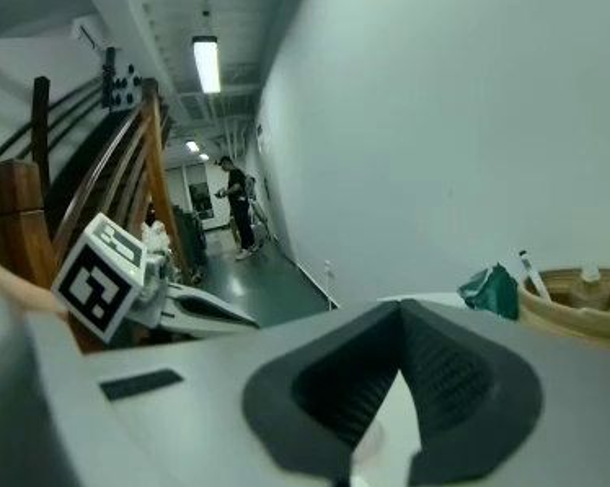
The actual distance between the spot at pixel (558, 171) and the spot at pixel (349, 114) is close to 81 centimeters.
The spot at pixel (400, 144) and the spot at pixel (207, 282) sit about 336 centimeters from each other.
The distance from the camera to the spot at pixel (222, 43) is 211 centimeters.
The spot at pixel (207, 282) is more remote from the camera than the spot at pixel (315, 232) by 165 centimeters.
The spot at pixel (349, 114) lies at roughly 90 centimeters from the camera.
